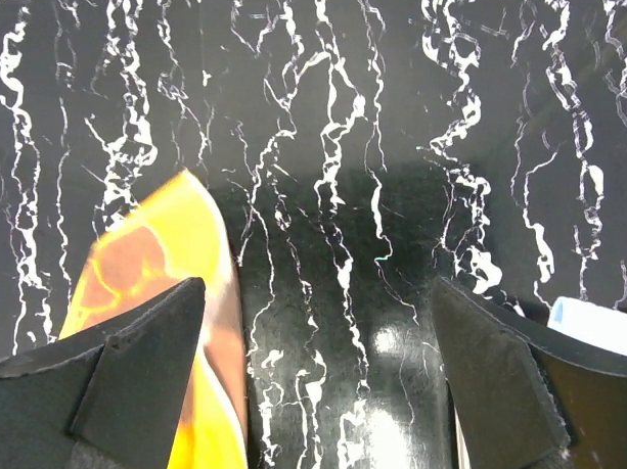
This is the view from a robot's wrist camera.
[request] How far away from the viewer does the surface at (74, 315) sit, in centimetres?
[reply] 39.8
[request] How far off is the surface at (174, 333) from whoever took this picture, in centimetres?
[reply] 11.9
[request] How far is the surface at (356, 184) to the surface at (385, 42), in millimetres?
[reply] 146
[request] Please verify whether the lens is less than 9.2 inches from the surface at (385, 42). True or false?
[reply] false
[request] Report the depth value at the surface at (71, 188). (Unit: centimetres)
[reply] 41.5
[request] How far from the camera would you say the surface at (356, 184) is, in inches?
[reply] 14.9
